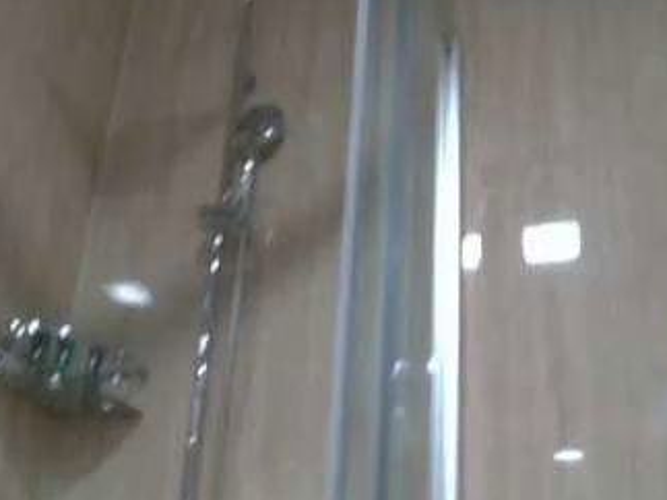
Prompt: How far away does the spot at (193, 116) sit from the point where this was shot? No need to be exact. Tell me briefly.
Response: Roughly 1.7m from the viewpoint.

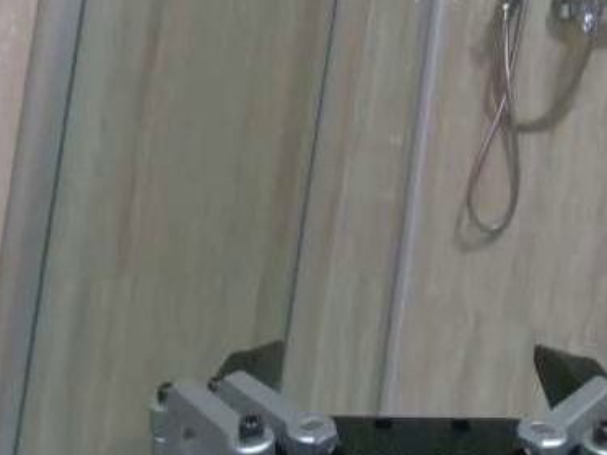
Prompt: How far away does the spot at (339, 320) sit from the point where this was shot? No need to be exact. Tell me briefly.
Response: Roughly 1.4m from the viewpoint.

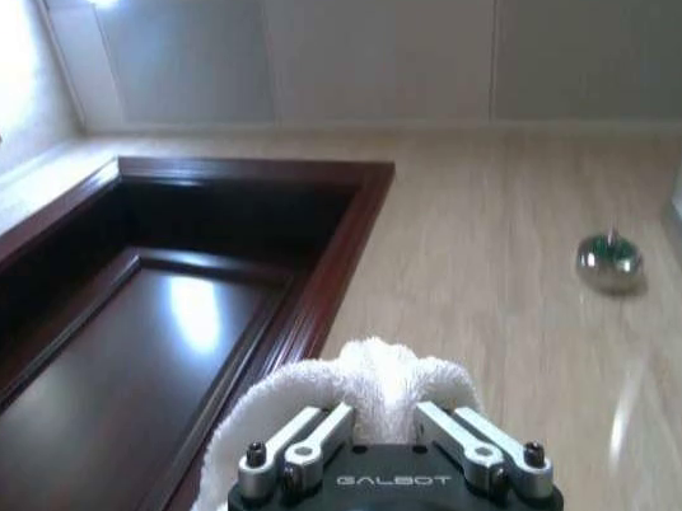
Prompt: How far away does the spot at (132, 169) sit from the point where this was shot? No need to be exact. Tell me briefly.
Response: Roughly 1.2m from the viewpoint.

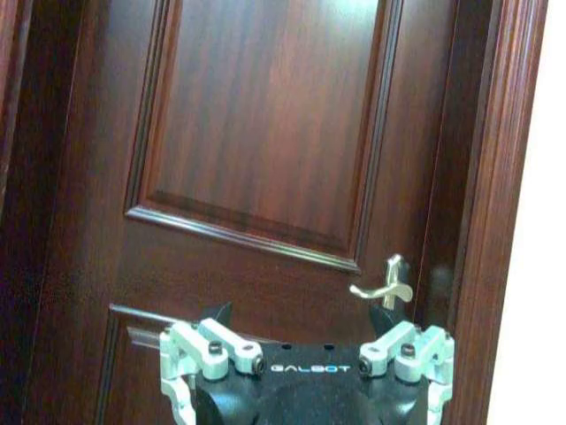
Prompt: How far away does the spot at (452, 258) sit from the point where this was shot? No need to be exact. Tell me briefly.
Response: Roughly 0.5m from the viewpoint.

